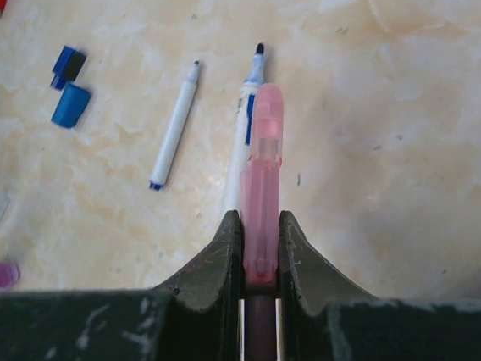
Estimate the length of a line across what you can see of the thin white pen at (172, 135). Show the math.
Real size ≈ 8.4 cm
Edges: (155, 189), (197, 61)
Size in the image = √((197 − 155)² + (189 − 61)²) = 135 px
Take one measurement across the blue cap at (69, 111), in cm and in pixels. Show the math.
Real size ≈ 3.1 cm
Edges: (63, 126), (79, 87)
Size in the image = √((79 − 63)² + (126 − 87)²) = 42 px
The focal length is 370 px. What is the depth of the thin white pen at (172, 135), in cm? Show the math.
Distance = focal length × real size / size in the image = 370 × 8.4 / 135 = 23.0 cm
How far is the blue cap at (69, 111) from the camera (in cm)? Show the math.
Distance = focal length × real size / size in the image = 370 × 3.1 / 42 = 27.3 cm
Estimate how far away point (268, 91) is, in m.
0.15
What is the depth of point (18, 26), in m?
0.32
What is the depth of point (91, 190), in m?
0.26
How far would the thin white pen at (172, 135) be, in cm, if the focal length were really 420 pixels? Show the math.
Distance = focal length × real size / size in the image = 420 × 8.4 / 135 = 26.1 cm
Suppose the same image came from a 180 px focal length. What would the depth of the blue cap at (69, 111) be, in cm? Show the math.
Distance = focal length × real size / size in the image = 180 × 3.1 / 42 = 13.3 cm
